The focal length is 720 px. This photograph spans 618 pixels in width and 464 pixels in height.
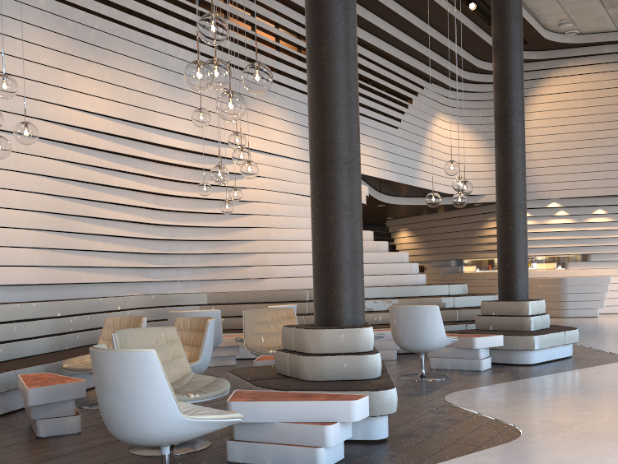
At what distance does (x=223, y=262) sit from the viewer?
10.1m

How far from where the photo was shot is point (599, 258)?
17.1 m

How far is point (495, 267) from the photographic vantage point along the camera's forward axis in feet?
60.3

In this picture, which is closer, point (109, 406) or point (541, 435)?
point (109, 406)

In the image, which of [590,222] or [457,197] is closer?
[457,197]

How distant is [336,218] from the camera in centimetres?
515

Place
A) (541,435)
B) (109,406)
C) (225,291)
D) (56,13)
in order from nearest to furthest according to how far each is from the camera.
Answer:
(109,406), (541,435), (56,13), (225,291)

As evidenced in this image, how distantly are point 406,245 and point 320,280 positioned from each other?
1586 centimetres

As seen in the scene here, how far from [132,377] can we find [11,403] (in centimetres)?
336

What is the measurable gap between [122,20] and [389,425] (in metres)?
5.61

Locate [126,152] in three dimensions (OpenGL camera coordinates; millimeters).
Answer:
(-2062, 886, -8352)

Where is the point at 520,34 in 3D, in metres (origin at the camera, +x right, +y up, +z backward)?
(2.61, 2.42, -9.09)

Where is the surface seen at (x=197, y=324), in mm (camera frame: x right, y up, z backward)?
(-946, -787, -6140)

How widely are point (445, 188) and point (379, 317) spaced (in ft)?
22.6

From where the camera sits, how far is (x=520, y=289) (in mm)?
8846

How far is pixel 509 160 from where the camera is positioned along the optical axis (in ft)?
29.4

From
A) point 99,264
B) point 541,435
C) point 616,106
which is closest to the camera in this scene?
point 541,435

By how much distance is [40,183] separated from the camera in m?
7.32

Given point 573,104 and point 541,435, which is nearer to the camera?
point 541,435

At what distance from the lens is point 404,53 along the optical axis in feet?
47.5

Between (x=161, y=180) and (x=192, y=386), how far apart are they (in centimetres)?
476

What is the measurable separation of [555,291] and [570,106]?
4.15 meters

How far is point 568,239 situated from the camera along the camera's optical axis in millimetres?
17007
